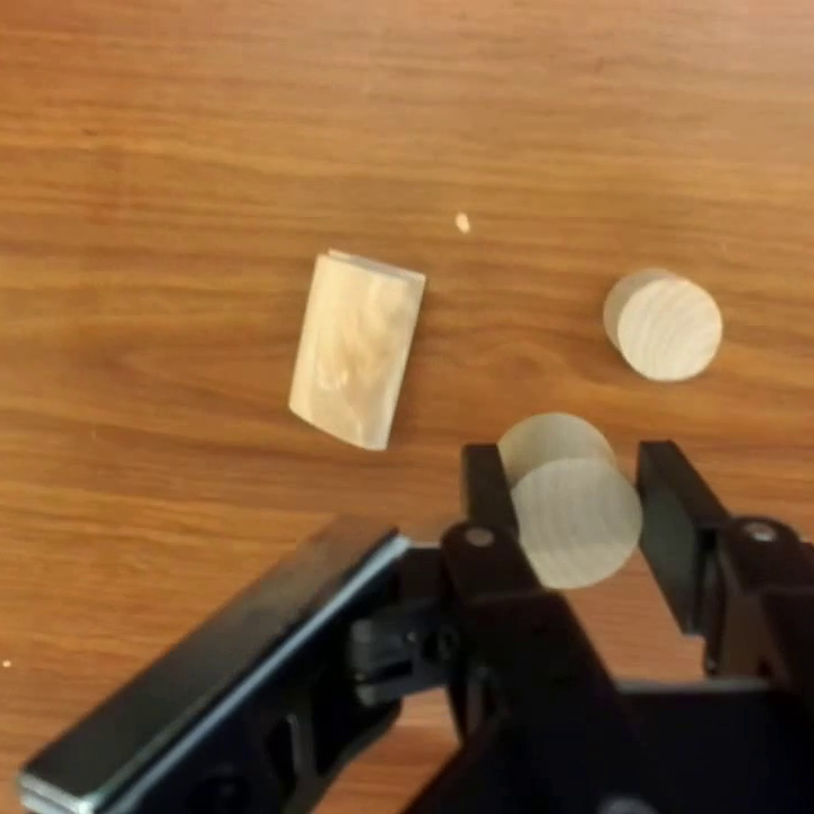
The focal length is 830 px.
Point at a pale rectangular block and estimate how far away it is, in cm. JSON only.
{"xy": [363, 309], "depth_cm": 23.9}
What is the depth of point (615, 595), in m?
0.290
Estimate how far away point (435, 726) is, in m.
0.309
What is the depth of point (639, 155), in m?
0.251
